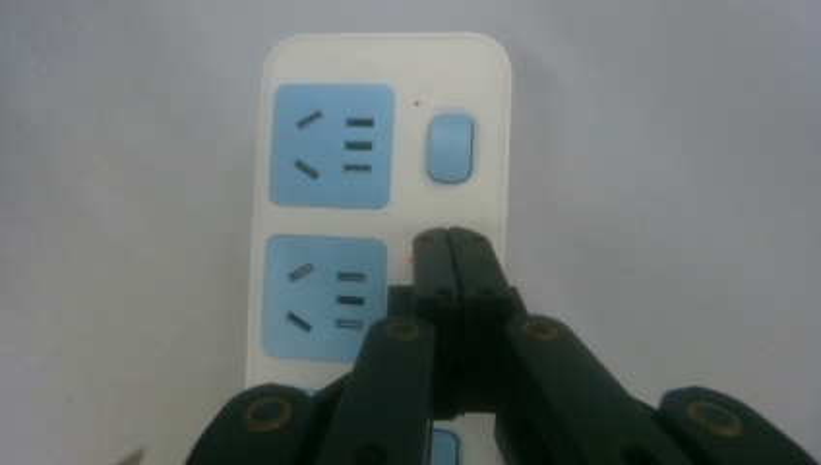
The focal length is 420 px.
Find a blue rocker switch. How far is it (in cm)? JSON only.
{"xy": [448, 136], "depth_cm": 11.0}
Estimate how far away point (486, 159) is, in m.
0.111
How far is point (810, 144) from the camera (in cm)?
12.8
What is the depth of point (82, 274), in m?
0.154
